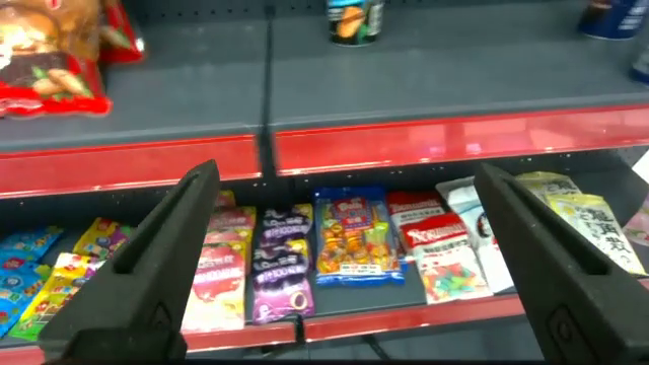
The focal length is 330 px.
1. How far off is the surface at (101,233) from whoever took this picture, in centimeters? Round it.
71 cm.
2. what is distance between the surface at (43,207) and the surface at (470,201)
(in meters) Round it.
0.91 m.
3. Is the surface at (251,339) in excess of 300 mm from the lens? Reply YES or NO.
YES.
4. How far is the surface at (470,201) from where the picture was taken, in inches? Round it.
28 in.
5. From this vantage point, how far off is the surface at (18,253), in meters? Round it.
0.66 m.
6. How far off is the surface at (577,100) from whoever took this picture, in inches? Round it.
13 in.
